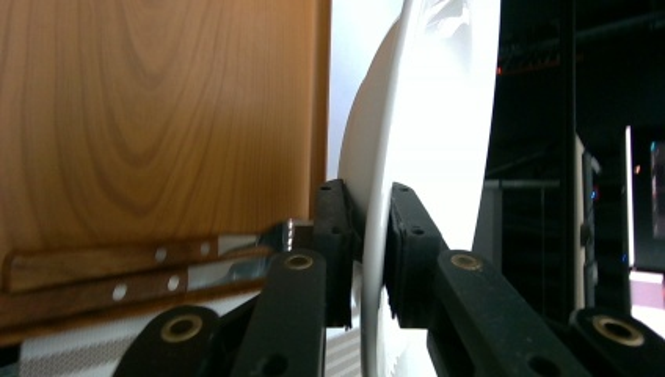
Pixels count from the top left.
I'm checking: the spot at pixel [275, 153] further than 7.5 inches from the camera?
Yep
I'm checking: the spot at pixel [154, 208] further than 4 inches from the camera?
Yep
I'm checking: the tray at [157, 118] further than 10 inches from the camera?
Nope
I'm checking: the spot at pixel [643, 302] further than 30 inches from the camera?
Yep
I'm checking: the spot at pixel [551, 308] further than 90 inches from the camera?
Nope
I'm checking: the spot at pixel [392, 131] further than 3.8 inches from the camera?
Nope
